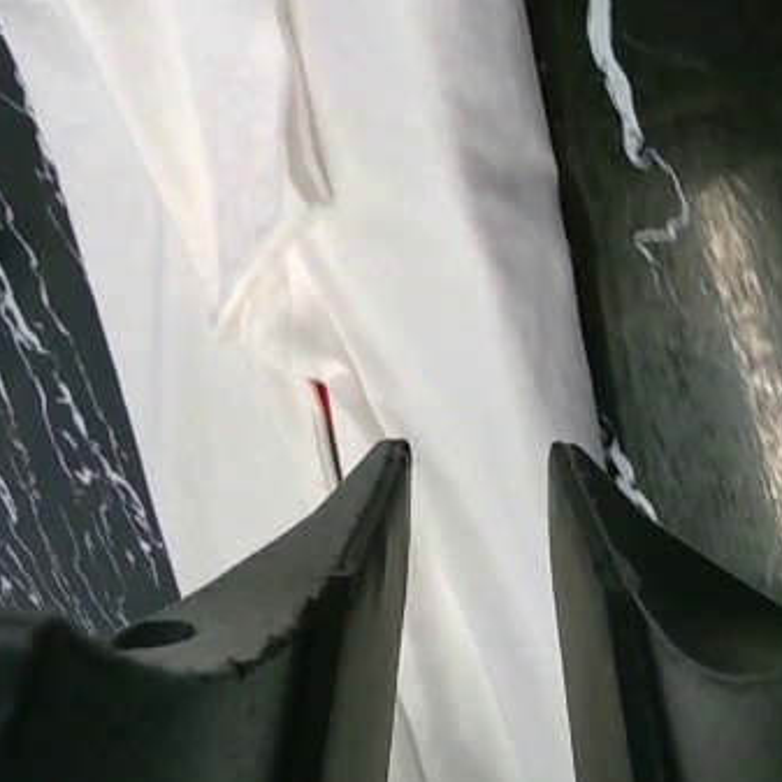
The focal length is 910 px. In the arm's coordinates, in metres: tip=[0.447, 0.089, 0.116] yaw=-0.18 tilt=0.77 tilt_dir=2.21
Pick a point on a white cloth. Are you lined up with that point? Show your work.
White cloth: pixel (418, 295)
Spot straight below the gripper: (721, 289)
Error right in the image: about -0.087 m
Error up in the image: about -0.015 m
Image right, in the arm's axes = (cos(yaw), sin(yaw)) = (cos(-0.18), sin(-0.18)) = (0.984, -0.179)
Image up, in the arm's axes = (-sin(yaw), cos(yaw)) = (0.179, 0.984)
Move = error right * image right + error up * image up = -0.087 * (0.984, -0.179) + (-0.015) * (0.179, 0.984) = (-0.088, 0.001) m
New position = tip + move = (0.447, 0.089) + (-0.088, 0.001) = (0.359, 0.090) m
Distance to move = sqrt((-0.088)^2 + 0.001^2) = 0.088 m
Lined up (within 0.02 m)? 0.088 >= 0.02, so no
